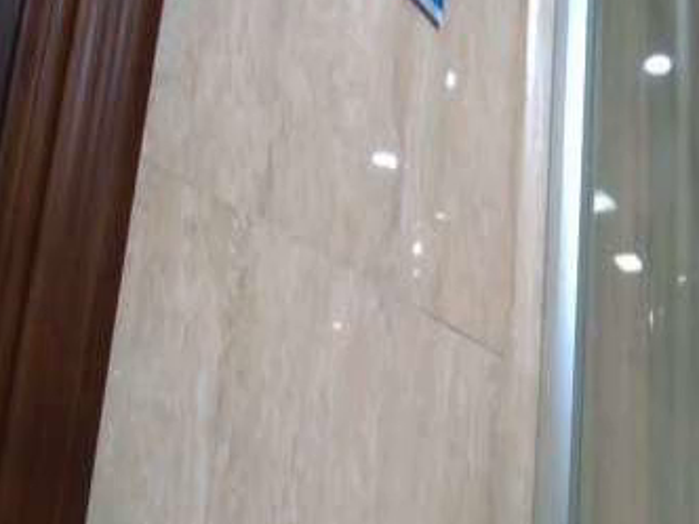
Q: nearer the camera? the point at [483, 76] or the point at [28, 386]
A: point at [28, 386]
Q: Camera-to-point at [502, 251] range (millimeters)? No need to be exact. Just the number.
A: 711
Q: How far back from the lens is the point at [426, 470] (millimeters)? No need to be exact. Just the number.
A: 588
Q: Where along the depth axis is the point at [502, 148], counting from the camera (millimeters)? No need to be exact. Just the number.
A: 730
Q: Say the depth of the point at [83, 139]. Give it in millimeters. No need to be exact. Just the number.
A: 390
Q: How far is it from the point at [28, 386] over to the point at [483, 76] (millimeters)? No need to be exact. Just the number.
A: 502
